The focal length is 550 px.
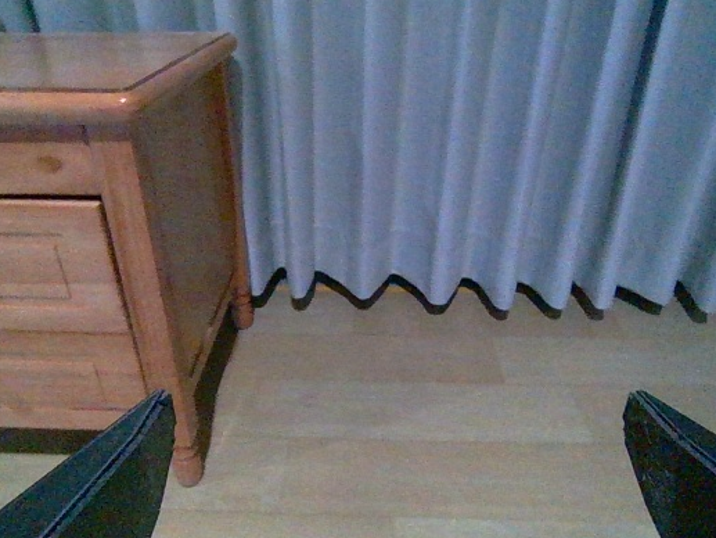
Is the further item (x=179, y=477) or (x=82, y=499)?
(x=179, y=477)

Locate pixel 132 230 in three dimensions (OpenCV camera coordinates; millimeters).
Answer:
(-207, -35, 504)

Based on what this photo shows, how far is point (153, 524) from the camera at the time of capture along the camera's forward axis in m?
0.09

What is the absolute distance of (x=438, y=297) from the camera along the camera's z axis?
1.01m

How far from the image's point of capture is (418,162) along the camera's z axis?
2.971ft

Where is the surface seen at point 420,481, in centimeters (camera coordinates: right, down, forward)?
(8.4, 28.8, 73.7)

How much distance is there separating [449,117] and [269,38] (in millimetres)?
293

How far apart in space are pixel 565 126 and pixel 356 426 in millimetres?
570

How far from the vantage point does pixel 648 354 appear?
98.4cm

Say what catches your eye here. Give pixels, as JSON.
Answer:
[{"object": "nightstand", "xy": [61, 67]}]

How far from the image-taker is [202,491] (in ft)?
2.35

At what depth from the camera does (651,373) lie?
3.074ft

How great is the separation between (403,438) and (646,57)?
2.182 feet

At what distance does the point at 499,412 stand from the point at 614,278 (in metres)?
0.34

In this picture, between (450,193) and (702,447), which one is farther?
(450,193)

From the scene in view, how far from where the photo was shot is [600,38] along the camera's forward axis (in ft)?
2.65

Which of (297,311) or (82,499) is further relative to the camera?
(297,311)

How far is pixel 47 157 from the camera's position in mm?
470
